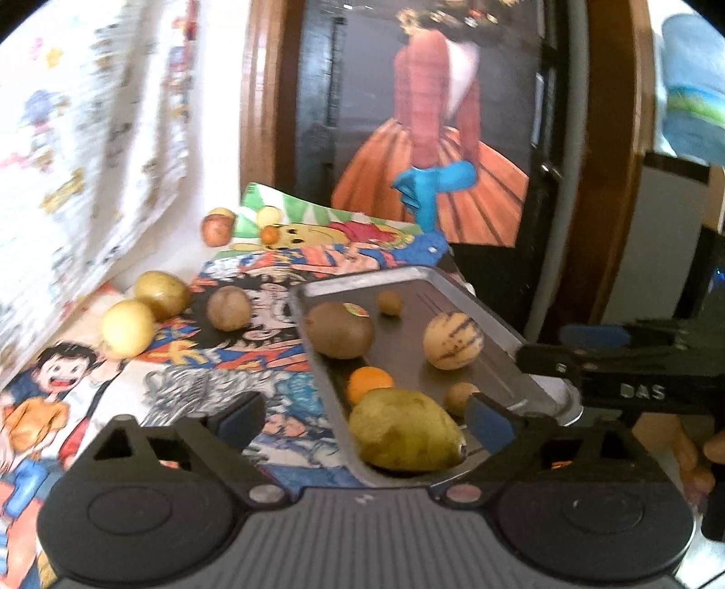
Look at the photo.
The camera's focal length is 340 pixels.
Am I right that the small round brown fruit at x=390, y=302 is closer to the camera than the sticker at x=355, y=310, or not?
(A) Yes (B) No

(B)

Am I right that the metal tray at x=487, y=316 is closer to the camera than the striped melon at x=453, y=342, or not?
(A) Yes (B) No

(B)

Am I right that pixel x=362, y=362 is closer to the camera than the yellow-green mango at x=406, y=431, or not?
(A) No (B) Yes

(A)

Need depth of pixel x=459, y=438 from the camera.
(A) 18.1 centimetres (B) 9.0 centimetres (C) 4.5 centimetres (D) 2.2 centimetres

(A)

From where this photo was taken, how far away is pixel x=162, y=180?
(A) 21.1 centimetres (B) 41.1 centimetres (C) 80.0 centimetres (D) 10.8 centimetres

(B)

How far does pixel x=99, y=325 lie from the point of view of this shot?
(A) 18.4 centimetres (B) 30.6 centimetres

(B)

